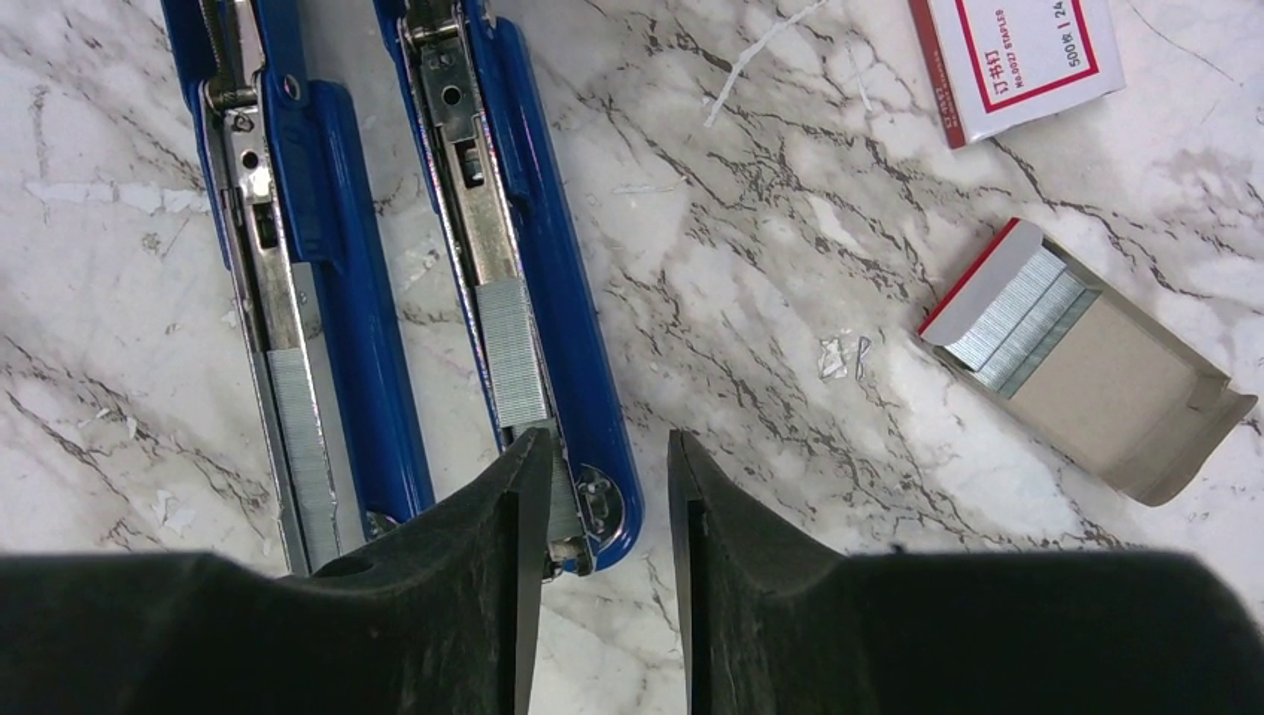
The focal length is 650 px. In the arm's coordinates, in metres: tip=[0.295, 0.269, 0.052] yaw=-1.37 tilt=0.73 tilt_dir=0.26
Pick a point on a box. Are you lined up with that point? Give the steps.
Box: pixel (1020, 52)
Where the gripper would land if lowered straight down: (623, 411)
Error right in the image ≈ 0.097 m
Error up in the image ≈ 0.091 m
Image right, in the arm's axes = (cos(yaw), sin(yaw)) = (cos(-1.37), sin(-1.37)) = (0.199, -0.980)
Image up, in the arm's axes = (-sin(yaw), cos(yaw)) = (0.980, 0.199)
Move = error right · image right + error up · image up = 0.097 · (0.199, -0.980) + 0.091 · (0.980, 0.199) = (0.108, -0.077) m
Goal = tip + move = (0.295, 0.269) + (0.108, -0.077) = (0.403, 0.192) m
Length of the move = √(0.108² + (-0.077)²) = 0.133 m
Lined up (within 0.02 m)? 0.133 ≥ 0.02, so no
